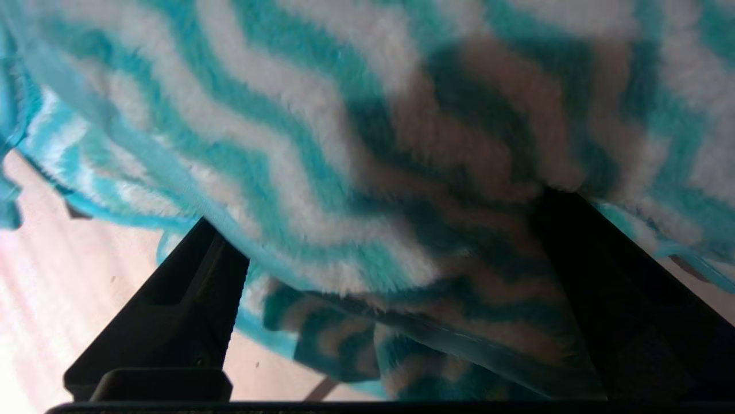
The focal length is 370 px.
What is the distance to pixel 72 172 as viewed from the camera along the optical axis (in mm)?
133

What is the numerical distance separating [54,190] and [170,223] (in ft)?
0.21

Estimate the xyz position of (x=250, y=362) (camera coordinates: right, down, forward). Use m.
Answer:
(-0.051, 0.066, 0.158)

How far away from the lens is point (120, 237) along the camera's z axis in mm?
158

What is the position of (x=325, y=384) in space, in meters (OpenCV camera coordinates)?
(-0.019, 0.074, 0.157)

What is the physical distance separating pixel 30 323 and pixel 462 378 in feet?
0.59

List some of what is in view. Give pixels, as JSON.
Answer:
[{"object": "cloth", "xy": [356, 144]}]

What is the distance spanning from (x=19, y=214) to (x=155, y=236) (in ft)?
0.19

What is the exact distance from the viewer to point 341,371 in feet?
0.43

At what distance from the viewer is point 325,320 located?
0.423 ft

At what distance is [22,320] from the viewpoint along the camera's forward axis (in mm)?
158

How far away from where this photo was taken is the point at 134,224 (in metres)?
0.14

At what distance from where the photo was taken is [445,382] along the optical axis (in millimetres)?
114

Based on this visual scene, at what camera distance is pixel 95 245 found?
0.518 ft

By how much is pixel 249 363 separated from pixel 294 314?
0.05 meters
